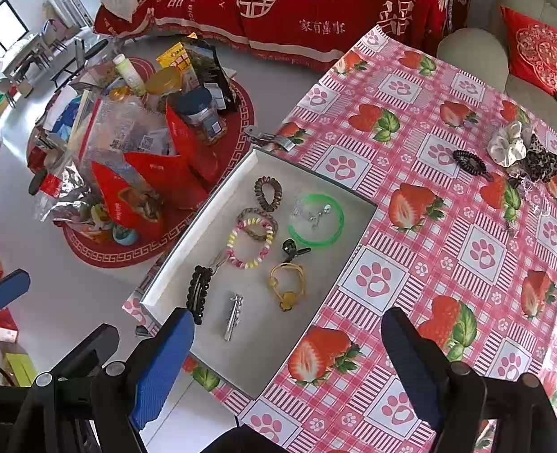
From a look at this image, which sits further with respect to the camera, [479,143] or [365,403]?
[479,143]

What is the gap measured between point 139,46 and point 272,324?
8.786ft

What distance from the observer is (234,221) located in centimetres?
40.6

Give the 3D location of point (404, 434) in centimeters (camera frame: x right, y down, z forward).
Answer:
(16.1, 26.5, 25.4)

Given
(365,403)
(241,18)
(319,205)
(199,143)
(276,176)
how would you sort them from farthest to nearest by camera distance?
(241,18) > (199,143) > (276,176) > (319,205) > (365,403)

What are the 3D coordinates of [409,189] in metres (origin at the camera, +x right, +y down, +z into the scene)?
(0.196, -0.057, 0.382)

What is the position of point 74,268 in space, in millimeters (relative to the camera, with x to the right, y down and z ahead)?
(-1008, 192, 1084)

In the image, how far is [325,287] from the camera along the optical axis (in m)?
0.35

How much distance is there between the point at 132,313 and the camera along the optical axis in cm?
36.7

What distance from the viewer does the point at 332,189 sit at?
15.00 inches

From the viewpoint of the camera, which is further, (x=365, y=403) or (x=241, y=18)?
(x=241, y=18)

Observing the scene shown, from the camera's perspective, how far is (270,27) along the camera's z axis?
44.09 inches

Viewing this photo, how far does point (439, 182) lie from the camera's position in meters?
0.38

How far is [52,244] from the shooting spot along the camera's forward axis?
117.1cm

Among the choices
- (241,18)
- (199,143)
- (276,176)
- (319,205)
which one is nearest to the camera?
(319,205)

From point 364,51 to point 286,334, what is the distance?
0.59 metres

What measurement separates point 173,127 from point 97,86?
57.3cm

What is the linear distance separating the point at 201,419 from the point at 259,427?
27.39 inches

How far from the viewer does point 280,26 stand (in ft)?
3.57

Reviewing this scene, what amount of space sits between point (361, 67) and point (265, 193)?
0.36 meters

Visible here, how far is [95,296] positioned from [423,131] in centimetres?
130.9

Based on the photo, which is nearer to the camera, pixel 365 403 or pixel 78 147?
pixel 365 403

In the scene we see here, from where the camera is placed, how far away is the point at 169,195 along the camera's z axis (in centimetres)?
59.8
